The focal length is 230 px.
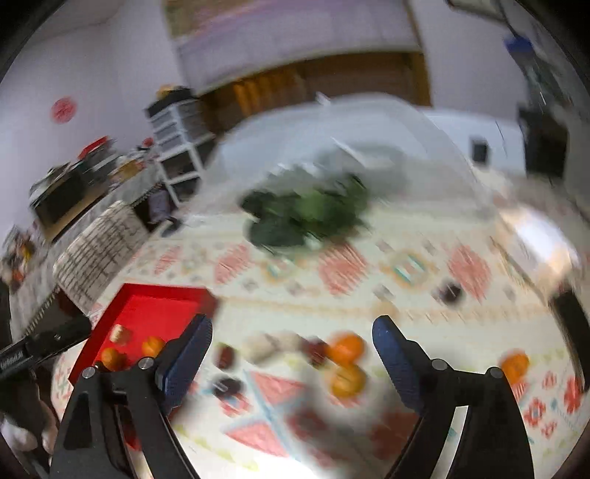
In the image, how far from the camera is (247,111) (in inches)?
54.78

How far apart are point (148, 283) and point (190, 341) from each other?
1.313ft

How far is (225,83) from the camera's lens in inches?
44.80

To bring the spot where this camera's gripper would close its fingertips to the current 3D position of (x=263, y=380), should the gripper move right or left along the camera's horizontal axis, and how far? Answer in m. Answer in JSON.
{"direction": "left", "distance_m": 0.030}

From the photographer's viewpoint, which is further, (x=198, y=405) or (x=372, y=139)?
(x=372, y=139)

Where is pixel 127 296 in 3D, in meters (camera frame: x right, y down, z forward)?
(-0.327, 0.084, 0.358)

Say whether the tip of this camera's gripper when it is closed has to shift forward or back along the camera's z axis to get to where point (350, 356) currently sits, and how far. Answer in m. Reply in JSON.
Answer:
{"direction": "forward", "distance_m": 0.055}

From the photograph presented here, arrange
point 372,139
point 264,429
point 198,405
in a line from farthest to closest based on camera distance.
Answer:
point 372,139
point 198,405
point 264,429

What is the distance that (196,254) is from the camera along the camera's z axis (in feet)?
1.406

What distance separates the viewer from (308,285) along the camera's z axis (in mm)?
297

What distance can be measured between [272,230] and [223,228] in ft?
0.644

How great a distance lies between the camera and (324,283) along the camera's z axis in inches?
11.52

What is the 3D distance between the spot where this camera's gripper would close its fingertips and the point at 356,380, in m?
0.097

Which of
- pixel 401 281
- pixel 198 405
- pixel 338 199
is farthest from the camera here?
pixel 338 199

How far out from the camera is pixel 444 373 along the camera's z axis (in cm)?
6.2

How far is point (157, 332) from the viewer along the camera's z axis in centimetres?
28.6

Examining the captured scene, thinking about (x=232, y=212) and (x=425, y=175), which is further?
(x=232, y=212)

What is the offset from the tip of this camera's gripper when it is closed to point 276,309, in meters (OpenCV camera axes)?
(-0.020, 0.033, 0.149)

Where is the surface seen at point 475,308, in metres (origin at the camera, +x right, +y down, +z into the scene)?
(0.215, 0.064, 0.195)

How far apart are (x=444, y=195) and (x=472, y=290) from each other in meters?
0.193

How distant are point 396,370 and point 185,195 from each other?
177.0cm

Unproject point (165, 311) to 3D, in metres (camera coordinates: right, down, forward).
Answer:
(-0.204, 0.092, 0.316)

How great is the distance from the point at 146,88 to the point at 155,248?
5.713 ft

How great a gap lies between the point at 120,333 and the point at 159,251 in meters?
0.262

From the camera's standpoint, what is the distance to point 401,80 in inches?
37.14

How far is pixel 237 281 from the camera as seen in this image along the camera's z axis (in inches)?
13.28

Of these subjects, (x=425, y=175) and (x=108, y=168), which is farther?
(x=108, y=168)
